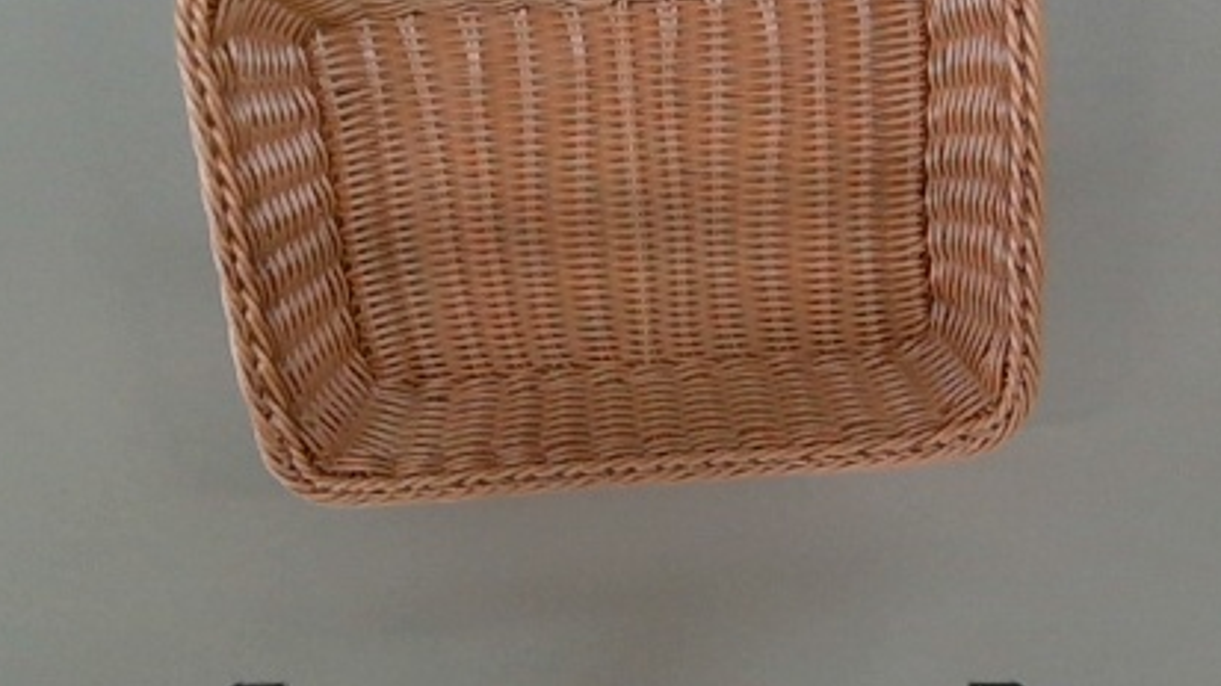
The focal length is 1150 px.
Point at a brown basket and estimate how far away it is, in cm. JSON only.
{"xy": [592, 196], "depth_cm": 52.7}
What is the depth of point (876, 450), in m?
0.50
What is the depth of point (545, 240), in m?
0.53
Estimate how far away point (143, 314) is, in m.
0.54
